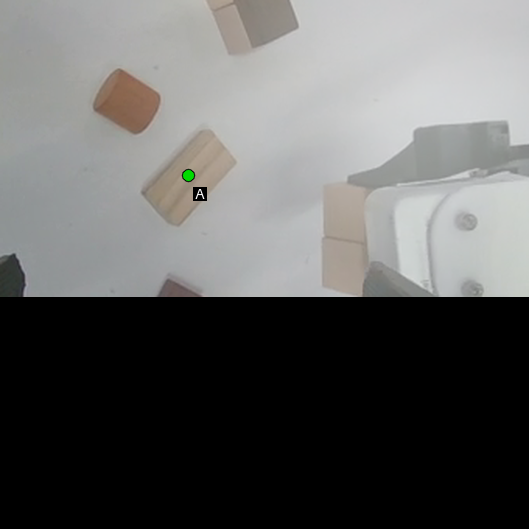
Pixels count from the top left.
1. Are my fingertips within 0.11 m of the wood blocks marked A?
No.
